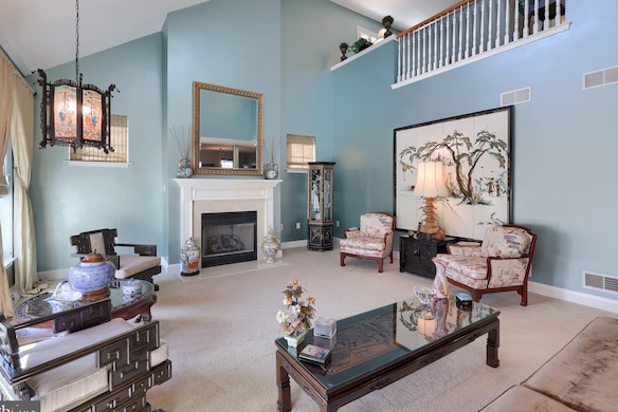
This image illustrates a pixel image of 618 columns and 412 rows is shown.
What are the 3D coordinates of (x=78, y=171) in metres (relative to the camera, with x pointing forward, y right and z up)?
(4.34, -3.44, 0.52)

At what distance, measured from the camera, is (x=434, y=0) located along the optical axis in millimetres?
6495

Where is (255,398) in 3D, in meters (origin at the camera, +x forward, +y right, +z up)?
(1.91, -0.34, -1.24)

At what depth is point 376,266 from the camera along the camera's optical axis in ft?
16.4

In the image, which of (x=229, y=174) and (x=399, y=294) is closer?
(x=399, y=294)

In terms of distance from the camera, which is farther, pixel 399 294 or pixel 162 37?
pixel 162 37

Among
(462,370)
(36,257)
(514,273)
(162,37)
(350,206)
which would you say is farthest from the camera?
(350,206)

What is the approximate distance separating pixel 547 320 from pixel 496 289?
0.49 metres

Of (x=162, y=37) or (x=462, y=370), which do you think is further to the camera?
(x=162, y=37)

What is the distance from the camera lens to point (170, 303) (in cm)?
344

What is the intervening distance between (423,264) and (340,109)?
3958 mm

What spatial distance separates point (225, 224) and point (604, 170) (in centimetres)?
512

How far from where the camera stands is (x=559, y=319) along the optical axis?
3023 millimetres

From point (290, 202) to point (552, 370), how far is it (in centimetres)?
533

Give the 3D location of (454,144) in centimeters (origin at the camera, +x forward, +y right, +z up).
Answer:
(455, 224, 96)

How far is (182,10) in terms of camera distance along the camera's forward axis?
459 cm

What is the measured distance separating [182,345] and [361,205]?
4.51 meters

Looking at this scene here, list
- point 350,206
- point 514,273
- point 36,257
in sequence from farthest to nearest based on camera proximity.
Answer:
point 350,206 → point 36,257 → point 514,273

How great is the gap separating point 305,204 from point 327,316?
3830 millimetres

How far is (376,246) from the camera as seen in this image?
4690 millimetres

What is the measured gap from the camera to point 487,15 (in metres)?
4.63

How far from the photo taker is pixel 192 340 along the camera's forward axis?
2.61 m

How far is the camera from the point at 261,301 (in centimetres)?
349
